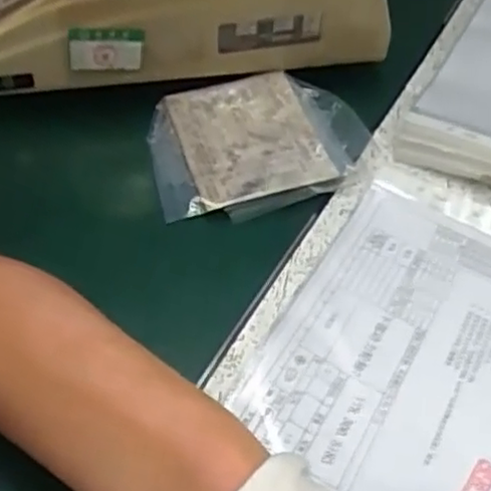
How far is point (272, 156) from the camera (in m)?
0.463
